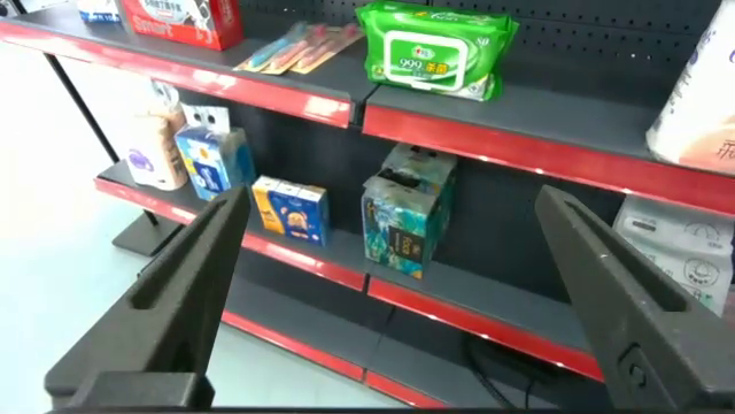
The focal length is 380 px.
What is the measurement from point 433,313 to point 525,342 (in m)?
0.179

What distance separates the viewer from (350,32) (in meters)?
0.718

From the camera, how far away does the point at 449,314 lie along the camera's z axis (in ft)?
2.481

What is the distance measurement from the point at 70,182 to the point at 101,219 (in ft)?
1.141

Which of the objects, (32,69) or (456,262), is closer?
(456,262)

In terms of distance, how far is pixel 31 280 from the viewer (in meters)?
1.307

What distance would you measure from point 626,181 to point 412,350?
2.491ft

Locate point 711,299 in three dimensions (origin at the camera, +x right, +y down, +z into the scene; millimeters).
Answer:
(605, 150, 662)

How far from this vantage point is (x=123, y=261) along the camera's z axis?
1.375 meters

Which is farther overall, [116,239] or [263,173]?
[116,239]

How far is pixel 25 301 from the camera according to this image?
4.088 feet

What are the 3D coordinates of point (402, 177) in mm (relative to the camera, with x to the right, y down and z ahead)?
(69, -69, 732)

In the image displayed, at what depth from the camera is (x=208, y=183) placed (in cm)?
89.1

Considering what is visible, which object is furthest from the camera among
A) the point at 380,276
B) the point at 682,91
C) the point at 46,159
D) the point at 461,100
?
the point at 46,159

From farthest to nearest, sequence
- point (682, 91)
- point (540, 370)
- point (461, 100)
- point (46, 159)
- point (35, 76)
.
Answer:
point (35, 76) → point (46, 159) → point (540, 370) → point (461, 100) → point (682, 91)

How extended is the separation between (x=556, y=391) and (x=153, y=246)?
139.0 centimetres

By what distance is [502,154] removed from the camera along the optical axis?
48.5 cm

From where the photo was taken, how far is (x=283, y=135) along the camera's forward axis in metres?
1.001

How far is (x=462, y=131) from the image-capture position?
497 millimetres

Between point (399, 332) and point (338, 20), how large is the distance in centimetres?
81.6

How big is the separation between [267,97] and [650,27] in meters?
0.606

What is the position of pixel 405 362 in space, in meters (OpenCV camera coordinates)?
(0.107, 0.405, 1.028)

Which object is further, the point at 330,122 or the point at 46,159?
the point at 46,159
